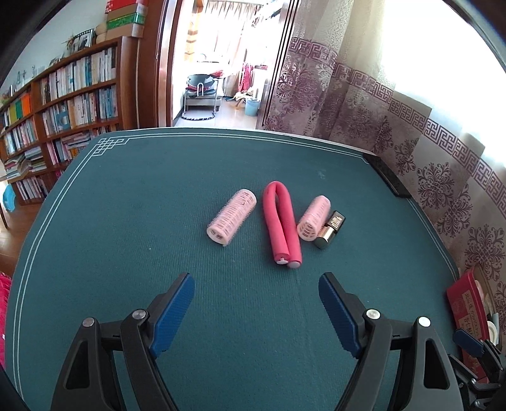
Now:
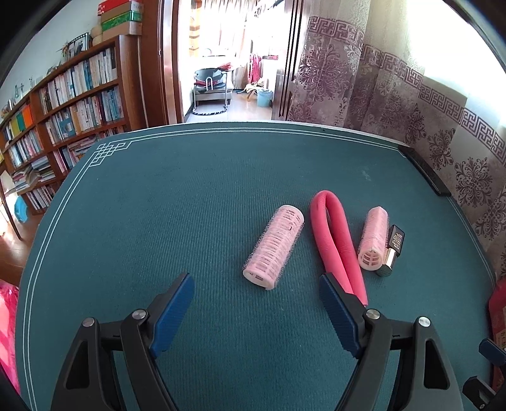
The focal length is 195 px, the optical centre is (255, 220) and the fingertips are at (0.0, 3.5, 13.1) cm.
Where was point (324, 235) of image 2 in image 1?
[271, 211]
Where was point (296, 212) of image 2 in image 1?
[250, 194]
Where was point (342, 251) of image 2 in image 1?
[284, 224]
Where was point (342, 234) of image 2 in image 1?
[286, 212]
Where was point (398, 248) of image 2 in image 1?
[336, 227]
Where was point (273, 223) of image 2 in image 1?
[231, 199]
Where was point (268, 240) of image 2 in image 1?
[226, 209]
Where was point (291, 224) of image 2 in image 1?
[244, 201]
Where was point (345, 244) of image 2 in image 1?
[287, 219]
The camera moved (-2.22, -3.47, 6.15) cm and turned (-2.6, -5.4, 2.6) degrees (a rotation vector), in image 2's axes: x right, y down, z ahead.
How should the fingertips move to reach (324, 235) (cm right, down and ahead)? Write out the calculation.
In image 1: (271, 211)
Lens distortion: too large to triangulate
Depth ≈ 16.3 cm
Right of the camera ≈ 6.0 cm
Down from the camera ≈ 1.3 cm
From the fingertips = (right, down, depth) − fingertips = (6.0, 1.3, 16.3) − (0.0, 3.5, 13.1) = (6.0, -2.2, 3.2) cm
Between the fingers? no
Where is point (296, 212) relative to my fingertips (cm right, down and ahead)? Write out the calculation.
In image 1: (250, 194)
Lens distortion: small
With the camera's turn undone = (250, 194) rotated by (2.6, 5.4, -2.6) degrees = (267, 185)
Disparity in x = 267 − 296 = -29 px
Pixels from centre = 267 − 255 = 12 px
Depth = (focal length × move right − pixels from centre × move ahead) ÷ disparity = (195 × (-2.22) − 12 × 6.15) ÷ (-29) = (-432.9 − 73.8) ÷ (-29) = -506.7 ÷ (-29) = 17.5 cm
Right of the camera = (x − centre x) × depth ÷ focal length = (296 − 255) × 17.5 ÷ 195 = 3.7 cm
Down from the camera = (y − centre y) × depth ÷ focal length = (212 − 220) × 17.5 ÷ 195 = -0.7 cm
From the fingertips = (right, down, depth) − fingertips = (3.7, -0.7, 17.5) − (0.0, 3.5, 13.1) = (3.7, -4.2, 4.4) cm
Between the fingers? no
